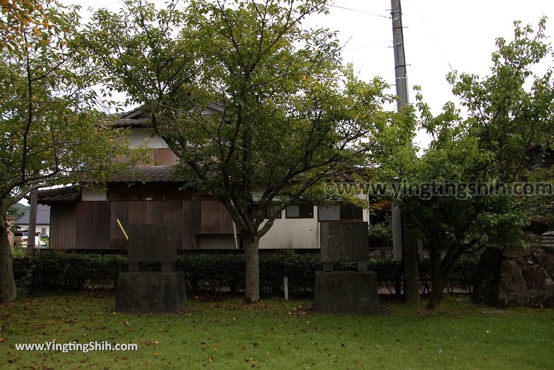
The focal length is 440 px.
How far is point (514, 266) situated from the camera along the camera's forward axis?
393 inches

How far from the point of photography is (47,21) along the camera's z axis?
21.1 feet

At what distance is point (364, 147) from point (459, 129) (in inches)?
77.5

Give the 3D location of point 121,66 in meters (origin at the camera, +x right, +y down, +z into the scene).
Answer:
(-3.59, -2.75, 10.10)

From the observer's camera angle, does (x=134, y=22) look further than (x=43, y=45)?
Yes

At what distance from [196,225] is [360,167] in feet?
23.7

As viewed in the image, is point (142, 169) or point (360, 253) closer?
point (360, 253)

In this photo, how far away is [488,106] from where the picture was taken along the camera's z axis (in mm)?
8961

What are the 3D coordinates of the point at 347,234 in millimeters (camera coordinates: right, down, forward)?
(1629, 1142, 10070)

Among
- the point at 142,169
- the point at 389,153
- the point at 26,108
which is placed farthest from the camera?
the point at 142,169

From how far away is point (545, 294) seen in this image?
9.73 metres

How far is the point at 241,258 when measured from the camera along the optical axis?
12.2 metres

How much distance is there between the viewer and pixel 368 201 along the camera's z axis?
12.5 m

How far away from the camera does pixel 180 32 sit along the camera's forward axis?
32.7 feet

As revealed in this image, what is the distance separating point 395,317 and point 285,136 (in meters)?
4.60

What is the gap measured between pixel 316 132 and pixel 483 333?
5.01 metres

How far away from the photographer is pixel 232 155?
9742mm

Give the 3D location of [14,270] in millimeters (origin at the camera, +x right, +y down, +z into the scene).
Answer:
(-7751, 2514, 12883)

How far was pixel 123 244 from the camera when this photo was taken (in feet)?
51.5

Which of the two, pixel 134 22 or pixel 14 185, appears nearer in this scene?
pixel 14 185

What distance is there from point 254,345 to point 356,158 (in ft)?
15.1

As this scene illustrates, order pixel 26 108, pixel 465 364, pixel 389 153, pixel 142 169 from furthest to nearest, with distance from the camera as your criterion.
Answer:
pixel 142 169 > pixel 389 153 > pixel 26 108 > pixel 465 364

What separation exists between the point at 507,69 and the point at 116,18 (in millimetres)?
8588
